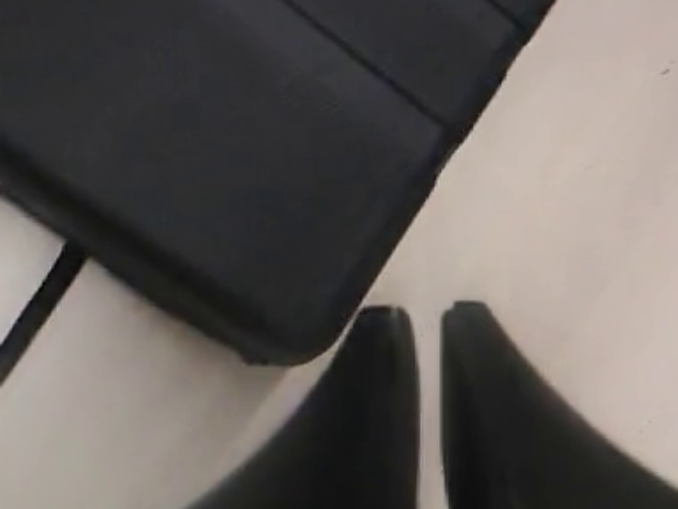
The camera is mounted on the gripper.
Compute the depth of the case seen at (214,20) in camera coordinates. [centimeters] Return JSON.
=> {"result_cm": 21.1}
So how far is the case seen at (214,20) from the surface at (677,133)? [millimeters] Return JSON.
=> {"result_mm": 179}
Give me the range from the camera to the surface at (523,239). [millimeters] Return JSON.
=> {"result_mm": 287}
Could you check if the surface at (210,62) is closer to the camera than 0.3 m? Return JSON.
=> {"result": true}
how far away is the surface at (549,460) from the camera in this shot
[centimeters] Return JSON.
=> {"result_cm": 7.6}
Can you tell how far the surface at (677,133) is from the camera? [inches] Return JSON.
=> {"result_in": 12.0}
